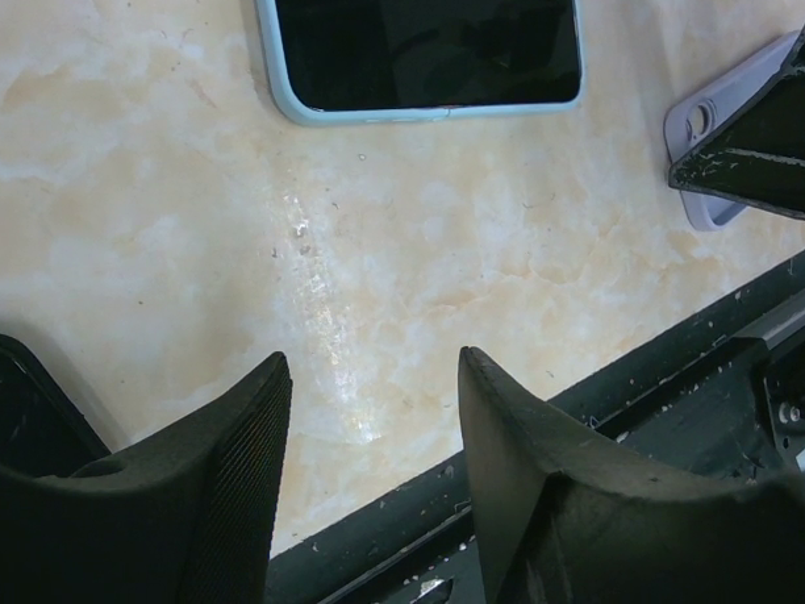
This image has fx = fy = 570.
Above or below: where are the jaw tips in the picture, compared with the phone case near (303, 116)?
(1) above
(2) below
(2)
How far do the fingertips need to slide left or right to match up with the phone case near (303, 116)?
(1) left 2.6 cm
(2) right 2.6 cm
(1)
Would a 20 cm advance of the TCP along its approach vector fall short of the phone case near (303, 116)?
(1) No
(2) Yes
(1)
